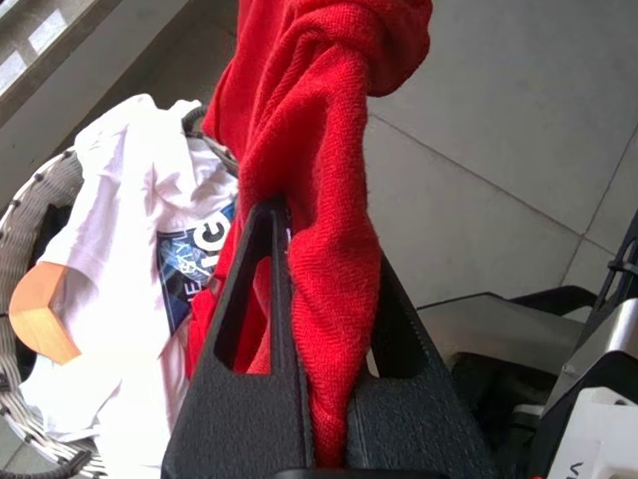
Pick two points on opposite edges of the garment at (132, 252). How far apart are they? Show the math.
Physical size ~ 36.6 cm
Edges: (86, 437), (168, 110)
Size in pixels = sqrt((168 - 86)**2 + (437 - 110)**2) = 337 px
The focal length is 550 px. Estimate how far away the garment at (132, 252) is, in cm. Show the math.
Depth = focal length * physical size / size in pixels = 550 * 36.6 / 337 = 59.7 cm
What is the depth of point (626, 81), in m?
1.082
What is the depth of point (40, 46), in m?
0.765
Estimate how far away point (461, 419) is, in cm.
8.3
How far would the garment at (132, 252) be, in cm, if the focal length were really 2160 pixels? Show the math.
Depth = focal length * physical size / size in pixels = 2160 * 36.6 / 337 = 234.6 cm
